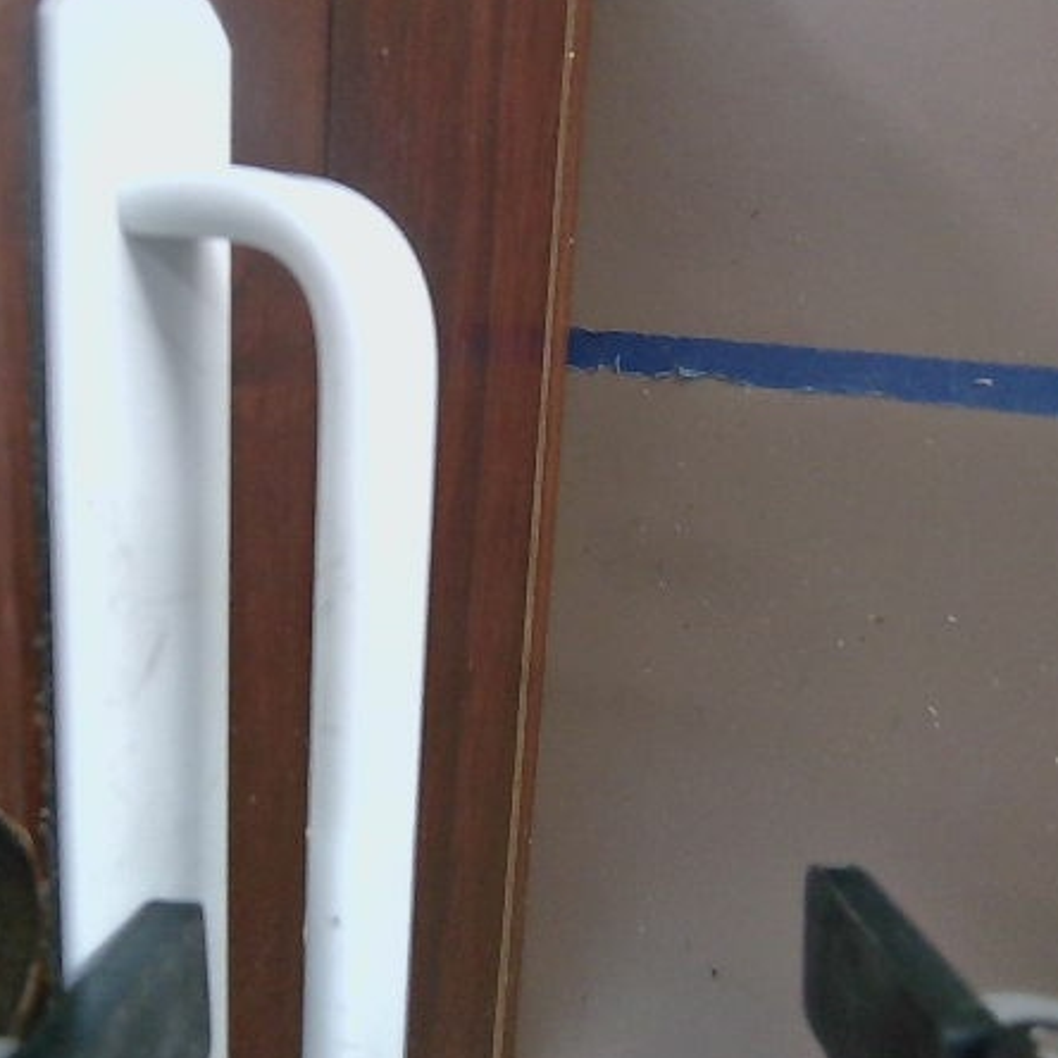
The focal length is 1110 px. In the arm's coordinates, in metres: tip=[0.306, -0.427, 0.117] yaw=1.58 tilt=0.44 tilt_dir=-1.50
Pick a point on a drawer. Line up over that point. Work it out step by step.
Drawer: at (446, 144)
Where the gripper would land: (495, 903)
Offset right in the image ≈ -0.024 m
Offset up in the image ≈ 0.115 m
Image right, in the arm's axes = (cos(yaw), sin(yaw)) = (cos(1.58), sin(1.58)) = (-0.009, 1.000)
Image up, in the arm's axes = (-sin(yaw), cos(yaw)) = (-1.000, -0.009)
Move = offset right × image right + offset up × image up = -0.024 × (-0.009, 1.000) + 0.115 × (-1.000, -0.009) = (-0.115, -0.025) m
New position = tip + move = (0.306, -0.427) + (-0.115, -0.025) = (0.191, -0.452) m
Length of the move = √((-0.115)² + (-0.025)²) = 0.118 m
Lined up before moving (within 0.02 m)? 0.118 ≥ 0.02, so no
